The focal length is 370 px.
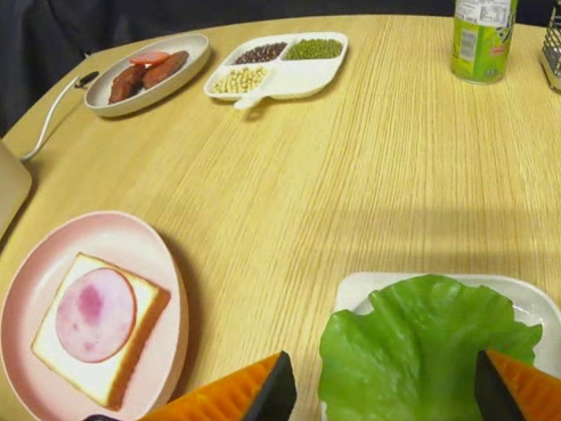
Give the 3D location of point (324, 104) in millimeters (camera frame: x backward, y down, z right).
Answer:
(-364, -123, 40)

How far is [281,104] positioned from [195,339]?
274mm

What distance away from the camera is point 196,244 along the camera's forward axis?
28.5 cm

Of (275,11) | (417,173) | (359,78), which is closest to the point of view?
(417,173)

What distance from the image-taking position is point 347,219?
10.37 inches

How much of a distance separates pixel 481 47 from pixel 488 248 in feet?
0.755

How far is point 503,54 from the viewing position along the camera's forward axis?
0.292 meters

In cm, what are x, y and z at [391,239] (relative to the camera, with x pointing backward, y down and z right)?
(-24.2, 2.2, 7.4)

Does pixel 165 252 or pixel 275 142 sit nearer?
pixel 165 252

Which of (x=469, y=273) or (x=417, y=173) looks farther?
(x=417, y=173)

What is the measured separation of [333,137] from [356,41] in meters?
0.232

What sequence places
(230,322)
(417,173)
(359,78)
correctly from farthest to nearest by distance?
(359,78), (417,173), (230,322)

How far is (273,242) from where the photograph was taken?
26.8 centimetres

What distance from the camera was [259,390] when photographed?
116 millimetres

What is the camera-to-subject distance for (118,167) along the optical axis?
1.280 ft

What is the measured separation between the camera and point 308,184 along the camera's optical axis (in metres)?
0.296

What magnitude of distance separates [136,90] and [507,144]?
474 millimetres

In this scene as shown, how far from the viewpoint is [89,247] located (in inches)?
11.44

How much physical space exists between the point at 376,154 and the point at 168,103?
0.965 ft

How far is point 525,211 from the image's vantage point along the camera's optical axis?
22.2cm

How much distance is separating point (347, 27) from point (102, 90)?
396 millimetres

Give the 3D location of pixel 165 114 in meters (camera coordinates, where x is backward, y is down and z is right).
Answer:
(-0.434, -0.130, -0.147)

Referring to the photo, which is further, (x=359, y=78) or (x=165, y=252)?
(x=359, y=78)
